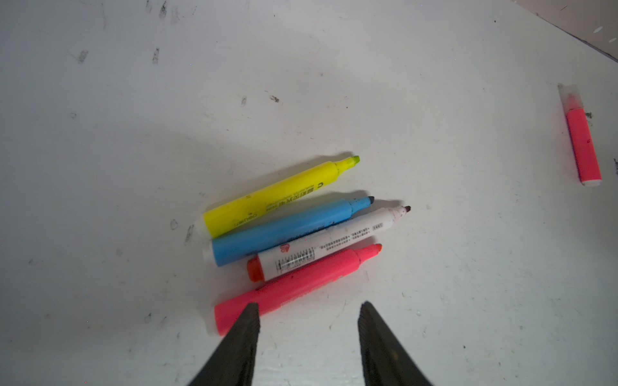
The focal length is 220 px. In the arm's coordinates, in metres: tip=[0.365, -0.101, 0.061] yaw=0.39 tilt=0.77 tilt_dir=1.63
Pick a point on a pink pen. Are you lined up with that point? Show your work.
Pink pen: pixel (294, 284)
Spot straight below the gripper: (285, 295)
Gap right in the picture ≈ 0.005 m
Gap up in the picture ≈ 0.005 m
Picture right, in the arm's axes = (cos(yaw), sin(yaw)) = (cos(0.39), sin(0.39)) = (0.925, 0.380)
Picture up, in the arm's axes = (-sin(yaw), cos(yaw)) = (-0.380, 0.925)
Move = gap right * picture right + gap up * picture up = 0.005 * (0.925, 0.380) + 0.005 * (-0.380, 0.925) = (0.003, 0.007) m
New position = tip + move = (0.365, -0.101) + (0.003, 0.007) = (0.368, -0.094) m
Distance to move = sqrt(0.003^2 + 0.007^2) = 0.008 m
Lined up (within 0.02 m)? 0.008 < 0.02, so yes
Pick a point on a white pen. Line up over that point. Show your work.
White pen: pixel (294, 253)
Spot straight below the gripper: (285, 295)
Gap right in the picture ≈ 0.005 m
Gap up in the picture ≈ 0.023 m
Picture right, in the arm's axes = (cos(yaw), sin(yaw)) = (cos(0.39), sin(0.39)) = (0.925, 0.380)
Picture up, in the arm's axes = (-sin(yaw), cos(yaw)) = (-0.380, 0.925)
Move = gap right * picture right + gap up * picture up = 0.005 * (0.925, 0.380) + 0.023 * (-0.380, 0.925) = (-0.004, 0.023) m
New position = tip + move = (0.365, -0.101) + (-0.004, 0.023) = (0.361, -0.078) m
Distance to move = sqrt((-0.004)^2 + 0.023^2) = 0.023 m
Lined up already (within 0.02 m)? 0.023 >= 0.02, so no
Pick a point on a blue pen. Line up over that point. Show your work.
Blue pen: pixel (230, 247)
Spot straight below the gripper: (285, 295)
Gap right in the picture ≈ -0.033 m
Gap up in the picture ≈ 0.027 m
Picture right, in the arm's axes = (cos(yaw), sin(yaw)) = (cos(0.39), sin(0.39)) = (0.925, 0.380)
Picture up, in the arm's axes = (-sin(yaw), cos(yaw)) = (-0.380, 0.925)
Move = gap right * picture right + gap up * picture up = -0.033 * (0.925, 0.380) + 0.027 * (-0.380, 0.925) = (-0.041, 0.012) m
New position = tip + move = (0.365, -0.101) + (-0.041, 0.012) = (0.324, -0.089) m
Distance to move = sqrt((-0.041)^2 + 0.012^2) = 0.043 m
Lined up already (within 0.02 m)? 0.043 >= 0.02, so no
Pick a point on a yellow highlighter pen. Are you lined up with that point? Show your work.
Yellow highlighter pen: pixel (235, 213)
Spot straight below the gripper: (285, 295)
Gap right in the picture ≈ -0.032 m
Gap up in the picture ≈ 0.045 m
Picture right, in the arm's axes = (cos(yaw), sin(yaw)) = (cos(0.39), sin(0.39)) = (0.925, 0.380)
Picture up, in the arm's axes = (-sin(yaw), cos(yaw)) = (-0.380, 0.925)
Move = gap right * picture right + gap up * picture up = -0.032 * (0.925, 0.380) + 0.045 * (-0.380, 0.925) = (-0.047, 0.029) m
New position = tip + move = (0.365, -0.101) + (-0.047, 0.029) = (0.318, -0.072) m
Distance to move = sqrt((-0.047)^2 + 0.029^2) = 0.055 m
Lined up (within 0.02 m)? 0.055 >= 0.02, so no
